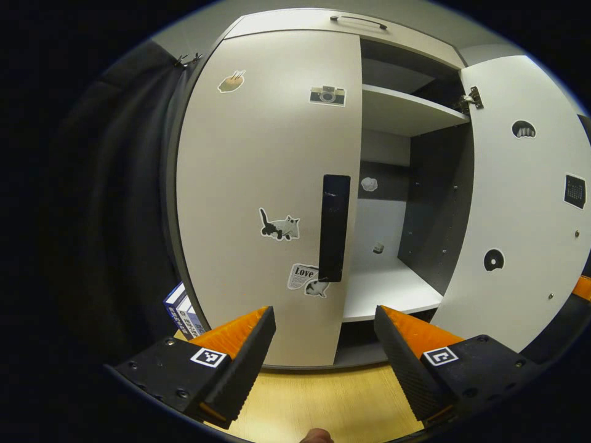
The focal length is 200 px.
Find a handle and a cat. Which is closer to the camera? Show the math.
Handle: pixel (337, 182), depth ≈ 20.2 cm
Cat: pixel (282, 229), depth ≈ 24.3 cm
Comparison: 20.2 < 24.3
Closer to the camera: handle
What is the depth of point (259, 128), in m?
0.205
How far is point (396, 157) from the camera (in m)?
0.519
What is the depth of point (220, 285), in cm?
25.1
